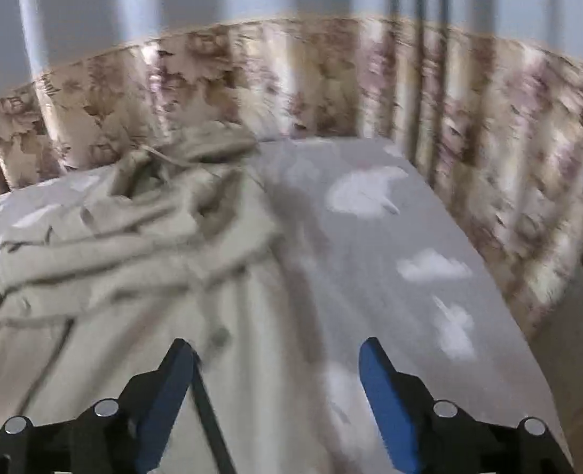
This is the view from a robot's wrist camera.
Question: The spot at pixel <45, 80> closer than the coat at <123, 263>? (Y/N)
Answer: N

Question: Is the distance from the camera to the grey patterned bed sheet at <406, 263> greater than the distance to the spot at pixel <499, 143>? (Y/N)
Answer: N

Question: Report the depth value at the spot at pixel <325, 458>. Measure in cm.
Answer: 17.7 centimeters

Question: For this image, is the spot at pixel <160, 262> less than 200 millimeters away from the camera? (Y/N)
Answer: N

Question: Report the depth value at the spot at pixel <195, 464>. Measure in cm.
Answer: 17.4 centimeters

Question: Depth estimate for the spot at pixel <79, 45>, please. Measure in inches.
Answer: 19.7 inches

